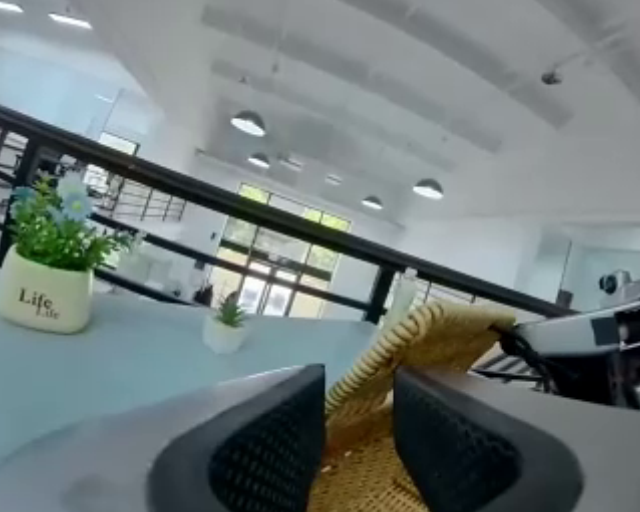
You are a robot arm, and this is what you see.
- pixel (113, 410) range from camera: 25 cm
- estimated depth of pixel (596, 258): 370 cm
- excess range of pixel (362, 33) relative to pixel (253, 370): 275 cm
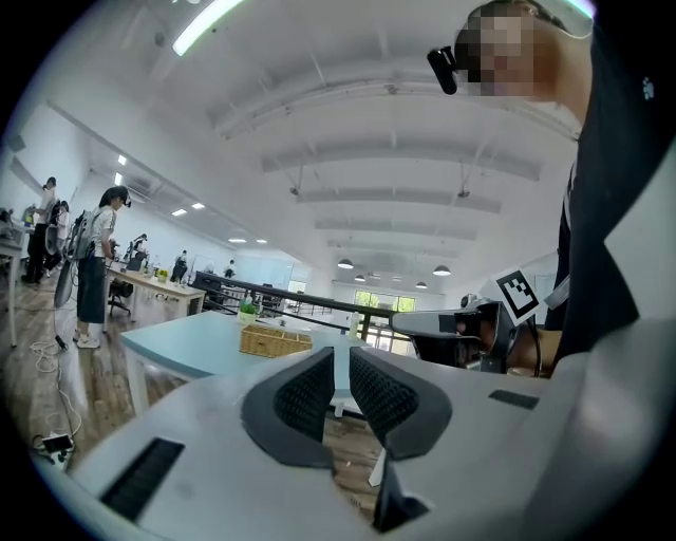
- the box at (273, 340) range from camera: 57 cm
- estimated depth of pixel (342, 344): 96 cm
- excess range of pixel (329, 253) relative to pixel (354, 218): 213 cm
